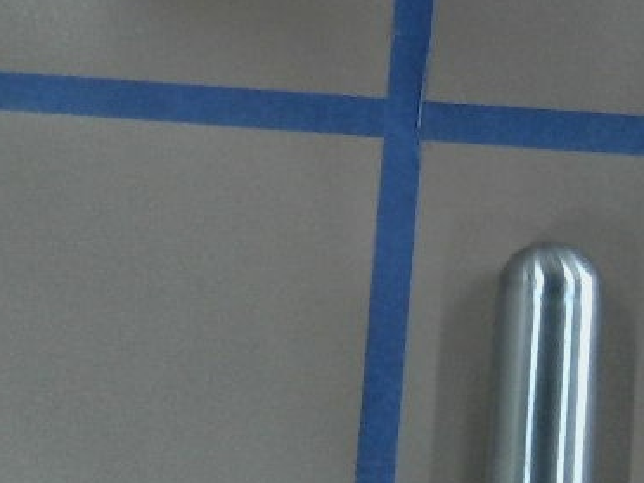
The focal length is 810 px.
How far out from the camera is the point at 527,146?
7.76 inches

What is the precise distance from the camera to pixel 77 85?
8.45 inches

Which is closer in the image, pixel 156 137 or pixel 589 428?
pixel 589 428

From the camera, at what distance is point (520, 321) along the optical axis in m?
0.19

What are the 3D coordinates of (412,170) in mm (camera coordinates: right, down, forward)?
(23, -18, 201)

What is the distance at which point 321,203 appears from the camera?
204 mm

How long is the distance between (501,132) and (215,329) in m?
0.09

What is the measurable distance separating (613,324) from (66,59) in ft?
0.50

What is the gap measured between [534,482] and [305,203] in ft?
0.29

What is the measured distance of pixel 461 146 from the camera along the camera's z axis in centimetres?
20.0

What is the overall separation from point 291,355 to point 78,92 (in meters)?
0.09

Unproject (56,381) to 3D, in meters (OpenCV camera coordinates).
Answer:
(-0.067, 0.036, 0.211)

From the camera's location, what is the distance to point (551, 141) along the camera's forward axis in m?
0.20

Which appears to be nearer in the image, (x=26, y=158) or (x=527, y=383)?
(x=527, y=383)

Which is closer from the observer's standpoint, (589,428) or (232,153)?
(589,428)

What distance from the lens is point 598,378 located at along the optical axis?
0.19 m

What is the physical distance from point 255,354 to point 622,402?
0.09 metres

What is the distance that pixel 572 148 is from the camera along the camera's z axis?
195 millimetres

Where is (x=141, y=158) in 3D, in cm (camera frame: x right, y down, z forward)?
(-4.6, -2.1, 21.1)

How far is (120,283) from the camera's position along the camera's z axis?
210mm
